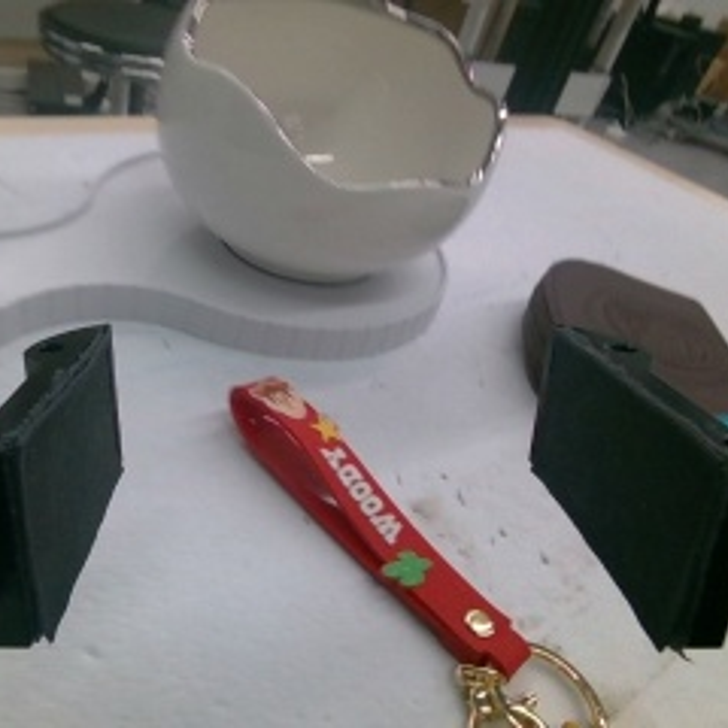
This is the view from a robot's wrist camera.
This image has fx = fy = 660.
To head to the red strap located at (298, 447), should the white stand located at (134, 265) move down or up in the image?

down

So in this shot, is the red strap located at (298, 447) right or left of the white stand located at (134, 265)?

right

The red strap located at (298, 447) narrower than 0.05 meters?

yes

